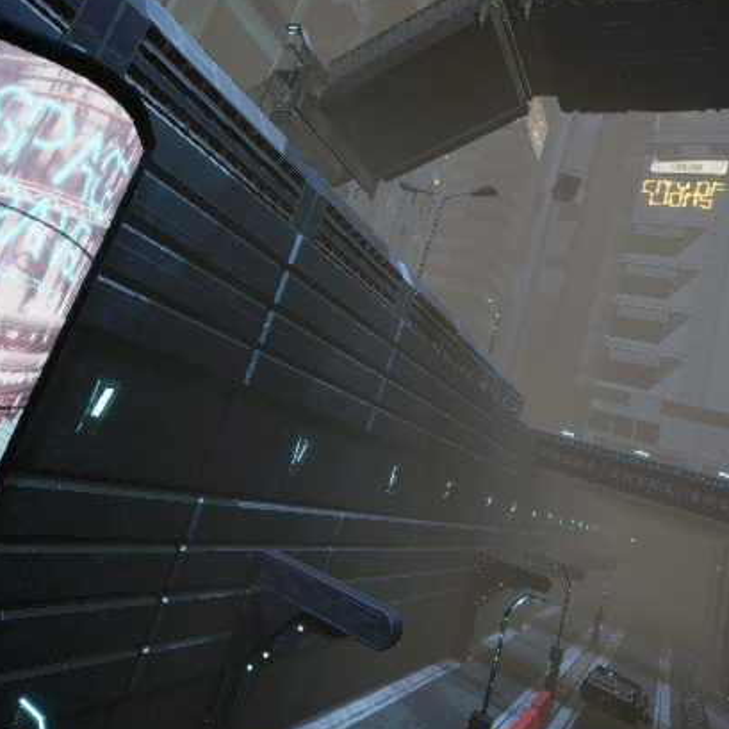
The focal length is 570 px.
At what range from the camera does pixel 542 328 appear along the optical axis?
2905 inches

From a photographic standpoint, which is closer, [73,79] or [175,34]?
[73,79]

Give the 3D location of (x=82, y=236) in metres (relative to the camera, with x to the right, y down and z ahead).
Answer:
(-4.22, -1.95, 8.33)

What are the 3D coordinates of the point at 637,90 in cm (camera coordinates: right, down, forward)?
(814, -821, 1614)

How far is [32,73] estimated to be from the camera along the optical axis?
23.5 ft

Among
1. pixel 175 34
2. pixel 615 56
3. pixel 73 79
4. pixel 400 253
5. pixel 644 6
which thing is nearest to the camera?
pixel 73 79

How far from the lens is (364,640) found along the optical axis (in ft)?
40.5

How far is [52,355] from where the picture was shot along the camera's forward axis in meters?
7.97

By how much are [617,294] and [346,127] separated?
219ft

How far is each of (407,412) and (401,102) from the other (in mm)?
10245

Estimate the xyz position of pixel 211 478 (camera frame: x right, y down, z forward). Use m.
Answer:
(-3.21, 2.30, 12.30)

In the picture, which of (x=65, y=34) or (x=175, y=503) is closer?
(x=65, y=34)

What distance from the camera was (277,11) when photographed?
32172 millimetres

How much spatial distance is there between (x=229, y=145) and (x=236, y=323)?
3.56m

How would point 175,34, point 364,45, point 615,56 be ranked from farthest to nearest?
point 364,45 > point 615,56 > point 175,34

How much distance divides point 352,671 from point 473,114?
19.1m

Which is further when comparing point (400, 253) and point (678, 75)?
point (400, 253)

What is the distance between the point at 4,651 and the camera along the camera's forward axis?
9018 millimetres

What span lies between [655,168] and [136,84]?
8431 centimetres

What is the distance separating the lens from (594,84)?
53.9ft

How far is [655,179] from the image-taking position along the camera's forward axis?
76.9m

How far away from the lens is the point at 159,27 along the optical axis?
357 inches

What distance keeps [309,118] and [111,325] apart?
11.0 metres
